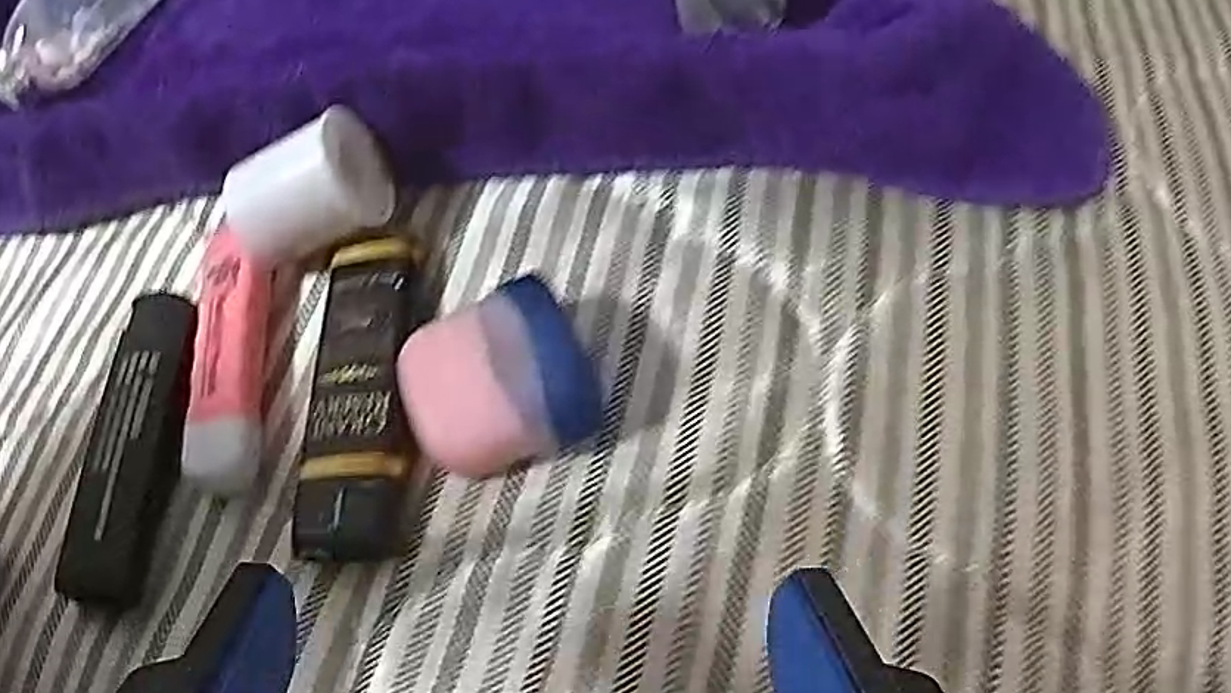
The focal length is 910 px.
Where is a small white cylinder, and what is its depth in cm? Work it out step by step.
Position in the image: (322, 187)
Edge pixels: (239, 238), (381, 152)
Apparent size = sqrt((381 - 239)^2 + (238 - 152)^2) = 166 px
Actual size: about 3.9 cm
Distance = focal length * actual size / apparent size = 910 * 3.9 / 166 = 21.4 cm
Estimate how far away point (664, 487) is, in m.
0.170
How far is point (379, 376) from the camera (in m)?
0.186
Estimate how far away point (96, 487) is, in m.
0.185
